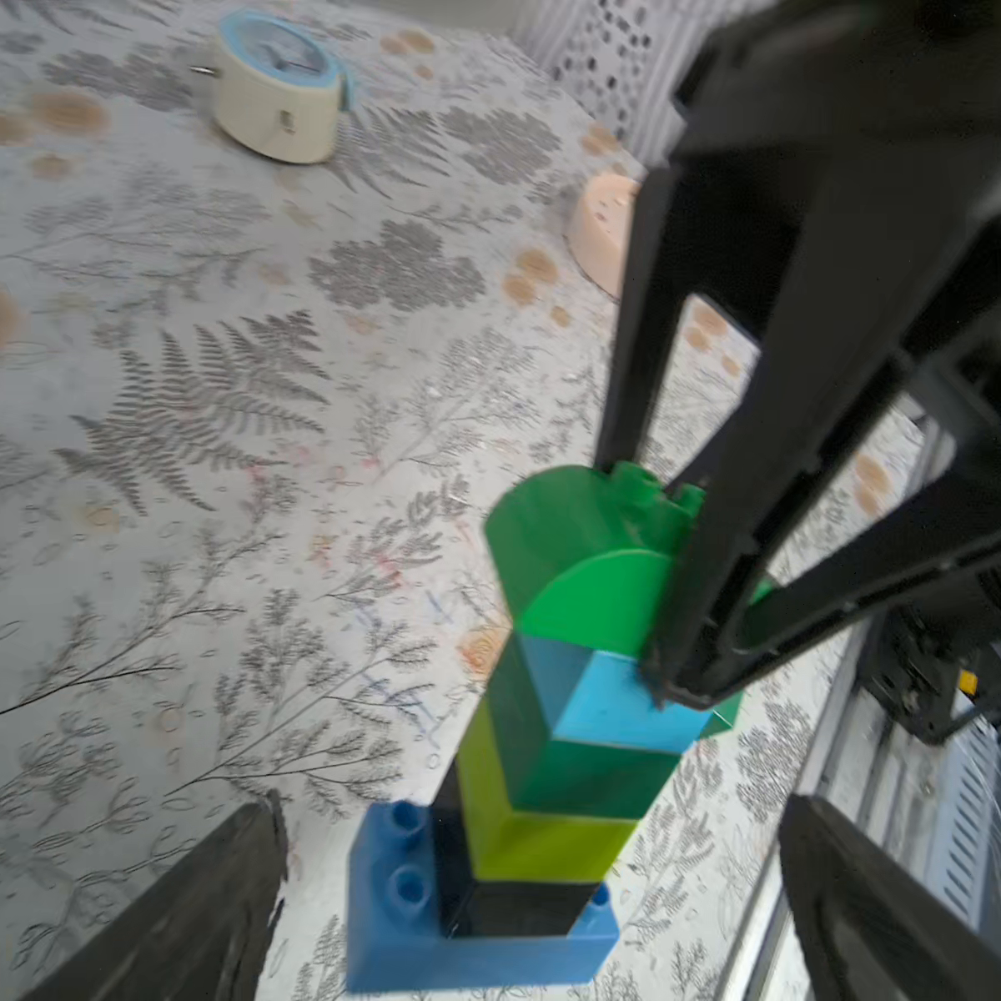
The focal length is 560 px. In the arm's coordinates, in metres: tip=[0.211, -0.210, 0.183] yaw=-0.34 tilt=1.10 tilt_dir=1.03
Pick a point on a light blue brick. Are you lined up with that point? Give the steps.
Light blue brick: at (593, 693)
Where the gripper would land if lowered straight down: (485, 834)
Error right in the image ≈ 0.008 m
Error up in the image ≈ 0.018 m
Image right, in the arm's axes = (cos(yaw), sin(yaw)) = (cos(-0.34), sin(-0.34)) = (0.943, -0.333)
Image up, in the arm's axes = (-sin(yaw), cos(yaw)) = (0.333, 0.943)
Move = error right × image right + error up × image up = 0.008 × (0.943, -0.333) + 0.018 × (0.333, 0.943) = (0.014, 0.014) m
New position = tip + move = (0.211, -0.210) + (0.014, 0.014) = (0.225, -0.196) m
Length of the move = √(0.014² + 0.014²) = 0.01980 m
Lined up (within 0.02 m)? 0.01980 < 0.02, so yes
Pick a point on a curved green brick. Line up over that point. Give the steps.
Curved green brick: at (582, 533)
Where the gripper would land if lowered straight down: (485, 834)
Error right in the image ≈ -0.002 m
Error up in the image ≈ 0.035 m
Image right, in the arm's axes = (cos(yaw), sin(yaw)) = (cos(-0.34), sin(-0.34)) = (0.943, -0.333)
Image up, in the arm's axes = (-sin(yaw), cos(yaw)) = (0.333, 0.943)
Move = error right × image right + error up × image up = -0.002 × (0.943, -0.333) + 0.035 × (0.333, 0.943) = (0.010, 0.034) m
New position = tip + move = (0.211, -0.210) + (0.010, 0.034) = (0.221, -0.176) m
Length of the move = √(0.010² + 0.034²) = 0.035 m
Lined up already (within 0.02 m)? 0.035 ≥ 0.02, so no
